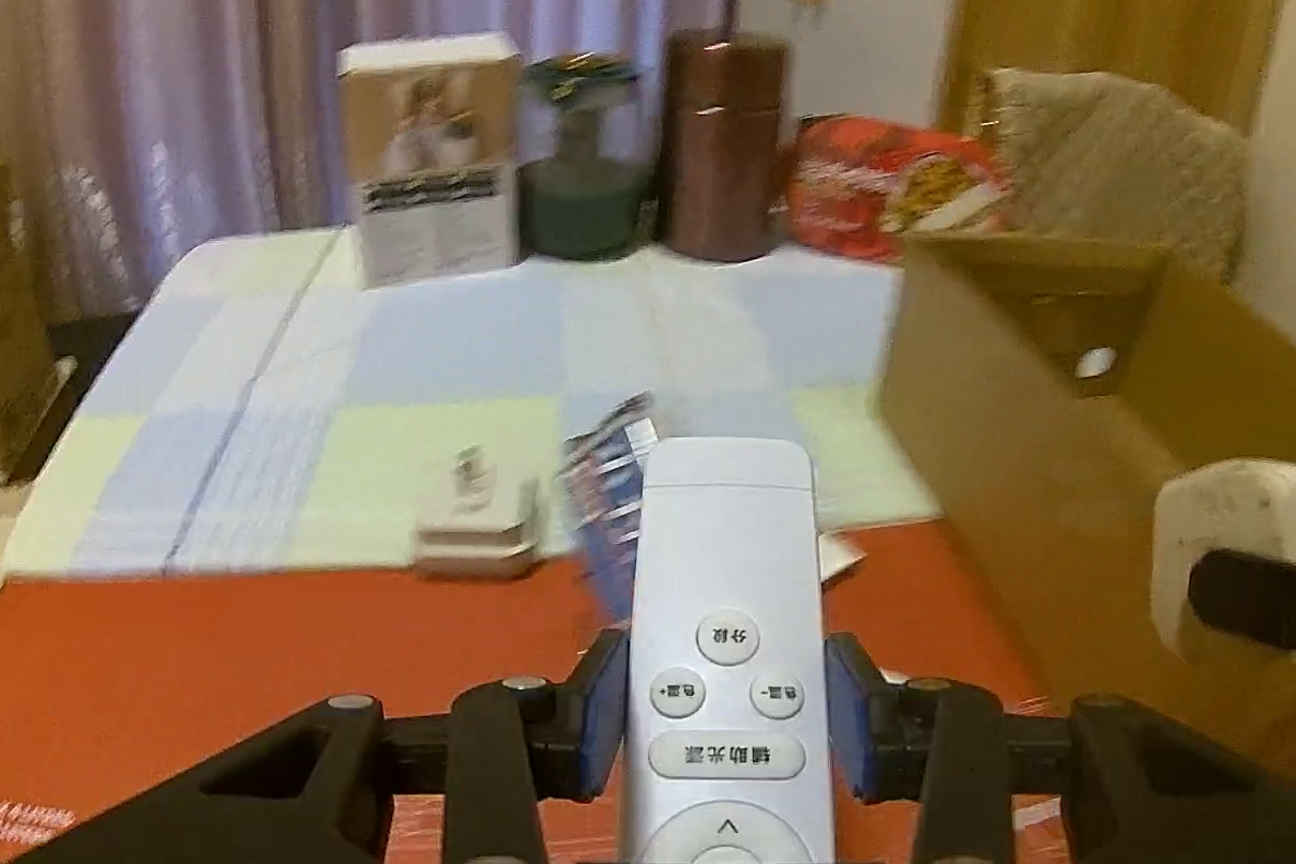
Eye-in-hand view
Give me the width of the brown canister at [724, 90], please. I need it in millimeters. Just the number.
99
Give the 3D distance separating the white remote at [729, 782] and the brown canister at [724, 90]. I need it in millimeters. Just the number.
594
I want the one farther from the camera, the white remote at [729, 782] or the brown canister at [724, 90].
brown canister
